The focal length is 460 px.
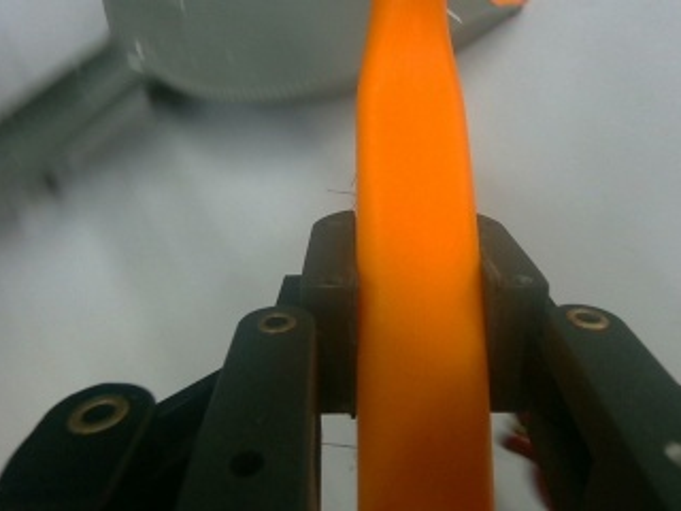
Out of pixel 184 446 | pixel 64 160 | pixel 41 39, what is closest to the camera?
pixel 184 446

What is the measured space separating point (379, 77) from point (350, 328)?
4.1 centimetres

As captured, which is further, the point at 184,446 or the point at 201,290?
the point at 201,290

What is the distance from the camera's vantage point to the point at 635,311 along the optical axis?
0.149 metres

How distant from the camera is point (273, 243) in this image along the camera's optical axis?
0.640 feet

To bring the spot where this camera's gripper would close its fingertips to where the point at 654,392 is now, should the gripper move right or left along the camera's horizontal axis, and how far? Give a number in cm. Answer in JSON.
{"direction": "right", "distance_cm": 2.2}

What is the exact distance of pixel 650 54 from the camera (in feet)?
0.584

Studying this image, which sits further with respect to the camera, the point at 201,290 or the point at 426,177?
the point at 201,290

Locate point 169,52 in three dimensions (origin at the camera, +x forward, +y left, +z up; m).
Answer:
(0.221, 0.080, 0.095)

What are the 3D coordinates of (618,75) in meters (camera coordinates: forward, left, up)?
(0.179, -0.112, 0.073)

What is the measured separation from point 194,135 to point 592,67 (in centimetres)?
18.0

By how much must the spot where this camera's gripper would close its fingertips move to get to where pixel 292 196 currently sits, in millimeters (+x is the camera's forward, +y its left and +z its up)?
(89, 36, 34)

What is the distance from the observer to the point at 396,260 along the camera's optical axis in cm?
7.0

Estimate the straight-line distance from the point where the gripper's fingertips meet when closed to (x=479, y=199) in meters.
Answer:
0.082

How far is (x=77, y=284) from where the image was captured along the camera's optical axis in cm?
21.4

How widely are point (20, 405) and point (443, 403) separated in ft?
0.665

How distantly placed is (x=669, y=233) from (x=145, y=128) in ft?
0.765

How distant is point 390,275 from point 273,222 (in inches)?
5.28

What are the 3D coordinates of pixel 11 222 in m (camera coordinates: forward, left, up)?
(0.237, 0.162, 0.016)

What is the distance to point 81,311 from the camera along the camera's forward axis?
20.9 centimetres

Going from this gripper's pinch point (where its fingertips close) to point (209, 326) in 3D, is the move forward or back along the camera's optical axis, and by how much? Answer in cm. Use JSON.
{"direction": "forward", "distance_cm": 7.9}

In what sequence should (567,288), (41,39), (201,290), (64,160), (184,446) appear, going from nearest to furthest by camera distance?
(184,446)
(567,288)
(201,290)
(64,160)
(41,39)

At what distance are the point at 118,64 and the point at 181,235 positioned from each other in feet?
0.250

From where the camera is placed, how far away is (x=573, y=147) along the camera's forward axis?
0.174 meters

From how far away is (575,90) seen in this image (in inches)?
7.15

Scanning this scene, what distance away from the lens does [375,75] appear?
0.076 meters

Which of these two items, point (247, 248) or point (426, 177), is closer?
point (426, 177)
